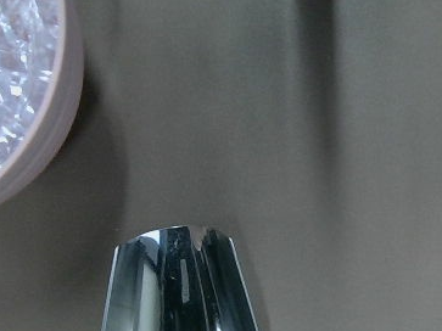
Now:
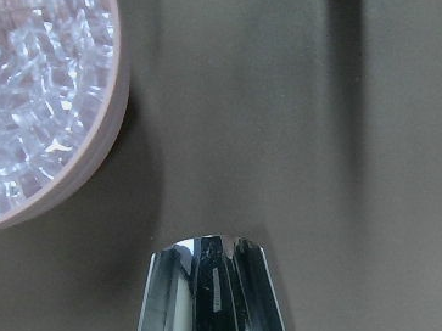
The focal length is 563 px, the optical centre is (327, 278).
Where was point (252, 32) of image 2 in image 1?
[217, 9]
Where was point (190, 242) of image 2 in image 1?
[156, 234]
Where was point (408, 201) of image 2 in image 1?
[385, 185]
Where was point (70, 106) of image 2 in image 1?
[20, 92]
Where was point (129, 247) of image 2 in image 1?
[93, 240]
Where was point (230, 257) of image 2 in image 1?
[199, 248]
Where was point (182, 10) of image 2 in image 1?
out of view
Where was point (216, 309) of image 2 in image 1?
[185, 303]
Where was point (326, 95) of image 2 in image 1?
[297, 75]
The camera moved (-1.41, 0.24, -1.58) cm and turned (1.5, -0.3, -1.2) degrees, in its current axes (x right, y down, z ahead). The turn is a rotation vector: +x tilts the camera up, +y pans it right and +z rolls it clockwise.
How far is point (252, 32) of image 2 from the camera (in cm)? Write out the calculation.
Same point in image 1: (217, 9)
Lens distortion: small
Corrected for the turn = (217, 9) rotated by (-1.5, 0.3, 1.2) degrees = (227, 25)
Parallax in x = 227 - 252 = -25 px
Pixels from centre = 227 - 327 = -100 px
Depth = (focal length * move right - pixels from centre * move ahead) / parallax = (563 * (-1.41) - (-100) * (-1.58)) / (-25) = (-793.83 - 158) / (-25) = -951.83 / (-25) = 38.1 cm
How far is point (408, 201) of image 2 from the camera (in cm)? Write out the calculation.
Same point in image 1: (385, 185)
Lens distortion: small
Corrected for the turn = (385, 185) rotated by (-1.5, 0.3, 1.2) degrees = (390, 201)
Parallax in x = 390 - 408 = -18 px
Pixels from centre = 390 - 327 = 63 px
Depth = (focal length * move right - pixels from centre * move ahead) / parallax = (563 * (-1.41) - 63 * (-1.58)) / (-18) = (-793.83 - (-99.54)) / (-18) = -694.29 / (-18) = 38.6 cm
